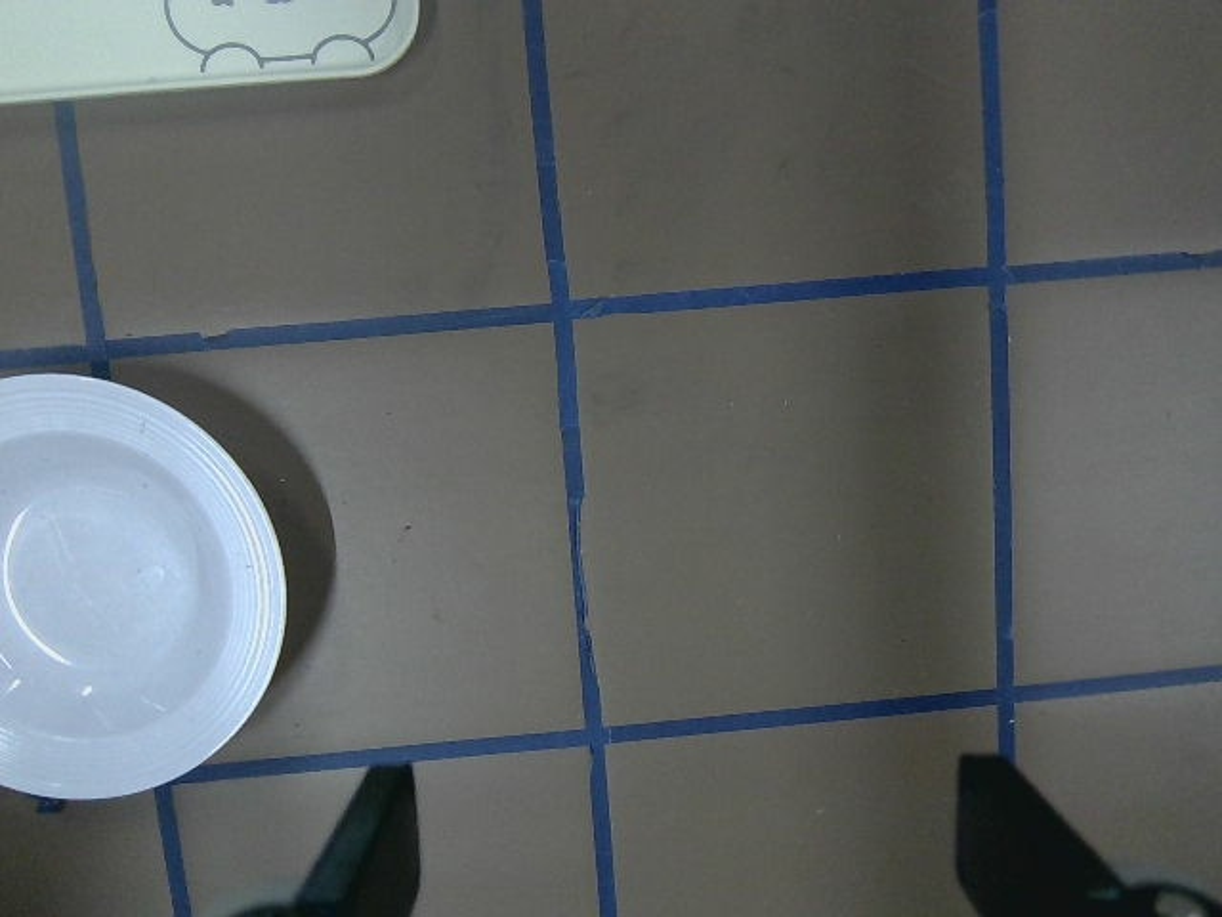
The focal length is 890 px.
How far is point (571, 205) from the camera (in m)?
0.470
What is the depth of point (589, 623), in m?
0.498
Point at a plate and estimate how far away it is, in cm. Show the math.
Pixel: (115, 583)
Opposite edges: (143, 394), (143, 791)
Span in the image = 791 − 394 = 397 px
Physical span ≈ 20.8 cm
Distance = focal length × physical span ÷ span in the image = 890 × 20.8 ÷ 397 = 46.6 cm
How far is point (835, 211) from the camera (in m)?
0.477
